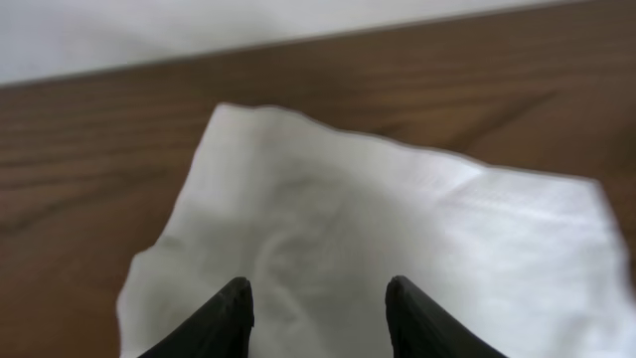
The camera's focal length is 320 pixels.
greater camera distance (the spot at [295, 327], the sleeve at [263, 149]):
sleeve at [263, 149]
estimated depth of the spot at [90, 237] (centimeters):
12.5
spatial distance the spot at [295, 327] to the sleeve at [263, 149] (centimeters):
7.5
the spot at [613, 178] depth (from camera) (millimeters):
145
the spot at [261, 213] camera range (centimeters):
13.3
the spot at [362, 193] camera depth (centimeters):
13.8
